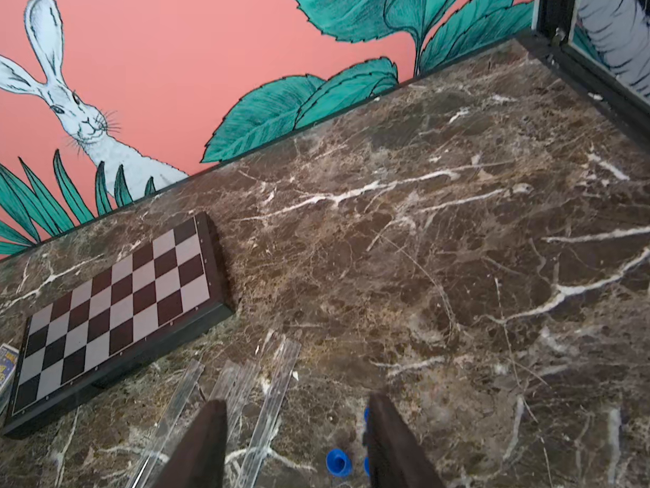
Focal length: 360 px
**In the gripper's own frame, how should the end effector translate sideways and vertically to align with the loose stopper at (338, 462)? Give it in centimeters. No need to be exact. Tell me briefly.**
Shift 3 cm to the right and 19 cm down.

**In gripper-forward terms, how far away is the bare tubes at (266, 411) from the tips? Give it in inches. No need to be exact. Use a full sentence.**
Ignoring sideways offset, the bare tubes at (266, 411) is ahead of the fingertips along the approach axis by 6 in.

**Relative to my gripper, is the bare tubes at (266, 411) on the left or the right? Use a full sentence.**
Relative to the gripper, the bare tubes at (266, 411) is on the left.

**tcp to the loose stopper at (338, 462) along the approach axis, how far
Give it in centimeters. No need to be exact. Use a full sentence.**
The fingertips would draw level with the loose stopper at (338, 462) after a forward move of 10 cm.

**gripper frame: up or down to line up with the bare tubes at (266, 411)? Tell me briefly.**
Go down.

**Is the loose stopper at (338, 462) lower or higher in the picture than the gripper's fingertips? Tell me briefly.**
The loose stopper at (338, 462) is lower in the picture.

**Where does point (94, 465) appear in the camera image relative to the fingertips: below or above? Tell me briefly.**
In the camera image, point (94, 465) is below the fingertips.

